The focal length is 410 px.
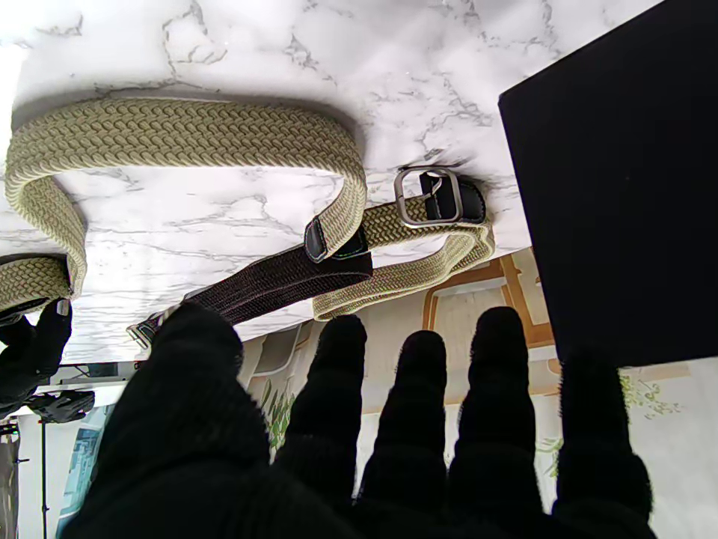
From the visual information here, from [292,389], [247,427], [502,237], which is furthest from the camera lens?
[292,389]

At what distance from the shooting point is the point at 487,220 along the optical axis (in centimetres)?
30.5

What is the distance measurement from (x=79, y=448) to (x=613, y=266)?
3.312m

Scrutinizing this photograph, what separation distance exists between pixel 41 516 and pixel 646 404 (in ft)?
11.190

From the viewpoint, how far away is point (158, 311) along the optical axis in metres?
0.566

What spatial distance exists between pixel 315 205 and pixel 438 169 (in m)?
0.096

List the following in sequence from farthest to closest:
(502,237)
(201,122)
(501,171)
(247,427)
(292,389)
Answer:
(292,389), (502,237), (501,171), (201,122), (247,427)

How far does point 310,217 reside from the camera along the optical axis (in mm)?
333

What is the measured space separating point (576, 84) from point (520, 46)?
31 mm

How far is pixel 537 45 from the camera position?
0.590 feet

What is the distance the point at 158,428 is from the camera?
66mm

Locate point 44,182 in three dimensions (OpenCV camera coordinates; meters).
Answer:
(-0.168, -0.046, 0.236)

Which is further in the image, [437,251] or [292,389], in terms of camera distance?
[292,389]

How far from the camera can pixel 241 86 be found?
0.189 meters

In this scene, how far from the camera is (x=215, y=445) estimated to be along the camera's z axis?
64mm

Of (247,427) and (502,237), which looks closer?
(247,427)

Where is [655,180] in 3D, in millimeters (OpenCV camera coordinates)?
(121, -37, 157)

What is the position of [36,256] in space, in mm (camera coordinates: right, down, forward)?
(-252, -10, 343)

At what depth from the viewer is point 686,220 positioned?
14.9cm

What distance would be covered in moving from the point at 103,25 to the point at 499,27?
0.491 feet

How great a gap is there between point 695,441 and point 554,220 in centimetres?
43.1

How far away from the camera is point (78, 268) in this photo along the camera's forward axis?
319mm

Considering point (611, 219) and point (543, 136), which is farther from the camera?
point (543, 136)
